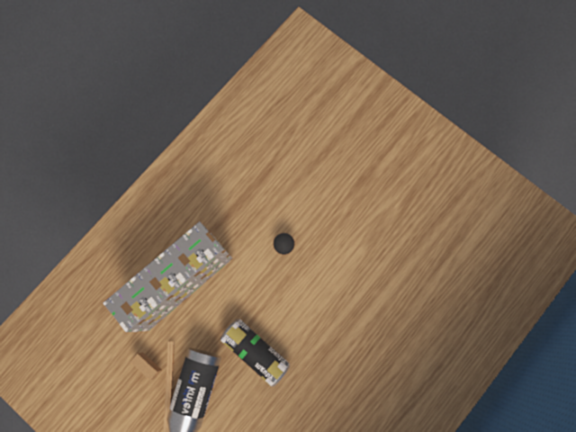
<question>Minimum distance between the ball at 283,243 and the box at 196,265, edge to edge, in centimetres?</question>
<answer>8.4</answer>
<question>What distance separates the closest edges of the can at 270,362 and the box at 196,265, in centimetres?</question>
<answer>9.7</answer>
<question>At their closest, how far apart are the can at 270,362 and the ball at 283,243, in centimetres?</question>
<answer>14.5</answer>
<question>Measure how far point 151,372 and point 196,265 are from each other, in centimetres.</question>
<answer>23.4</answer>
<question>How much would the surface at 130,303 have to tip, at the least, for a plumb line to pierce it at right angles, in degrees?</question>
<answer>0</answer>
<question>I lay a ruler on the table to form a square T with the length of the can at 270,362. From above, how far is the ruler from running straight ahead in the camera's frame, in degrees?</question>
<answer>41</answer>
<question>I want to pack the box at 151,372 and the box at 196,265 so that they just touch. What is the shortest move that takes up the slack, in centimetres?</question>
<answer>4.2</answer>
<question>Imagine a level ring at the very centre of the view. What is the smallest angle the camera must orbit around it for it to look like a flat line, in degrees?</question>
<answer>79</answer>
